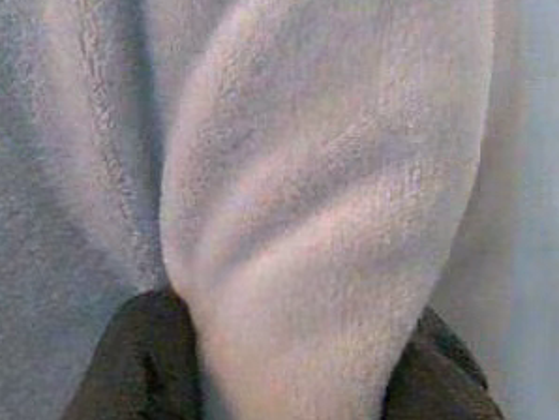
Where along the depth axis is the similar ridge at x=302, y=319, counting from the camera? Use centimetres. 7.5 centimetres
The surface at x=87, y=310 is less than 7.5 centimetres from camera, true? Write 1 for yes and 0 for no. 0
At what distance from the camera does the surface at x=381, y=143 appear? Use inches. 3.0 inches
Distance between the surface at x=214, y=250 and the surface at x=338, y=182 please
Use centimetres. 1.6 centimetres
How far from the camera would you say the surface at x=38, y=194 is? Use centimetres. 9.3 centimetres
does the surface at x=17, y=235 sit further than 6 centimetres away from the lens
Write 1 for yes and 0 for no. 1
